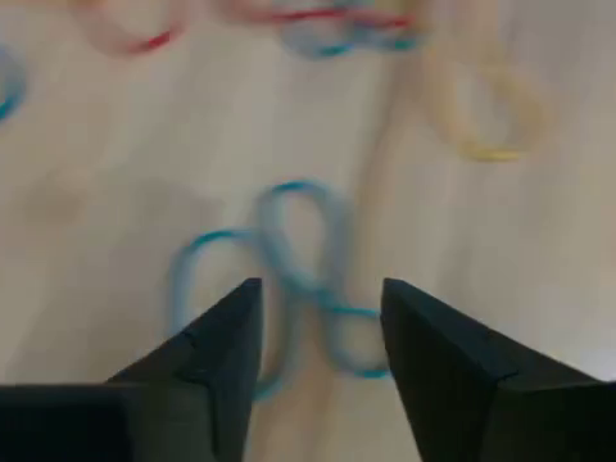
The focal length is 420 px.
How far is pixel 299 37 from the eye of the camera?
0.532ft

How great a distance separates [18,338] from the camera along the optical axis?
12.6cm

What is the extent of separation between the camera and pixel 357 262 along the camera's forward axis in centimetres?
15.2

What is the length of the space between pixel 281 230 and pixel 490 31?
0.414ft

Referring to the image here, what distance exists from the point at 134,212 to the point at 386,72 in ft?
0.361

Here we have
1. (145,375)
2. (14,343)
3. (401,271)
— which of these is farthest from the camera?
(401,271)

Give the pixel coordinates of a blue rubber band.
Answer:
(293,277)

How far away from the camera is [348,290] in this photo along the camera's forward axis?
5.90 inches

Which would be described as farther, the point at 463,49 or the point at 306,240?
the point at 463,49

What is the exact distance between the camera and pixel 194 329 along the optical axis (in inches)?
2.96

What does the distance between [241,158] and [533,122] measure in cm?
12.2

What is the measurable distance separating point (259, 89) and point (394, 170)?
5.9cm

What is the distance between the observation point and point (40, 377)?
0.125 m

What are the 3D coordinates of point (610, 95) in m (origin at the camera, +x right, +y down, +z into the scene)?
(0.133, -0.060, 0.188)

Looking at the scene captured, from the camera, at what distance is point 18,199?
0.435ft

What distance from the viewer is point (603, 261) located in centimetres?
17.3

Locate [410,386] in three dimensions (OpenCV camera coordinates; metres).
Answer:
(0.022, 0.033, 0.090)
